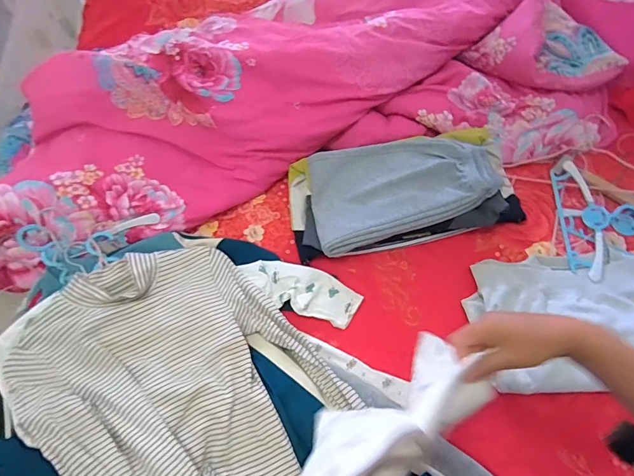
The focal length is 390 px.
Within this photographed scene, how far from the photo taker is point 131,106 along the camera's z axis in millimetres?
865

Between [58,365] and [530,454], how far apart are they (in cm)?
81.1

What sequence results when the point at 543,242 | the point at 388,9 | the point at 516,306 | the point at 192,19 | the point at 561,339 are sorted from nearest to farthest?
the point at 561,339
the point at 516,306
the point at 543,242
the point at 388,9
the point at 192,19

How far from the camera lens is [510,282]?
0.722 metres

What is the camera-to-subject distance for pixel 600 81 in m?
0.859

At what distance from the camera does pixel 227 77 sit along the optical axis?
88.8 cm

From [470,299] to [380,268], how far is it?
0.617ft

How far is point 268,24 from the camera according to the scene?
91.8 cm

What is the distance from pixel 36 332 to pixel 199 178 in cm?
40.6

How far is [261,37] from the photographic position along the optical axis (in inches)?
34.65

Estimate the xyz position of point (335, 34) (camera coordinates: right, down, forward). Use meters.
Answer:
(0.044, -0.454, 0.871)

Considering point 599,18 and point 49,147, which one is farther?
point 599,18

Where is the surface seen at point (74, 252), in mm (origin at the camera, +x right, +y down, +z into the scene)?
(-470, 29, 820)

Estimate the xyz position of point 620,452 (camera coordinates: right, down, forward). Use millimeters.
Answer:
(286, 202, 340)

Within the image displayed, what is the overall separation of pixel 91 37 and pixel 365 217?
3.415 ft

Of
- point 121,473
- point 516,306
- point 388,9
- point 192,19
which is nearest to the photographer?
point 121,473

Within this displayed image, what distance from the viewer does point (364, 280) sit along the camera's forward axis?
78.7 centimetres

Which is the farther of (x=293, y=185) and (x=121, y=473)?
(x=293, y=185)

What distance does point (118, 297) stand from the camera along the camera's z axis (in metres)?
0.751

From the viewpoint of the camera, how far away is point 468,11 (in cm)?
86.2

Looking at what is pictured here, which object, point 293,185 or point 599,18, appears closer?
point 293,185

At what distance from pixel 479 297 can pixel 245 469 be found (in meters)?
0.503

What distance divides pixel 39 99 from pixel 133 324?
510 millimetres
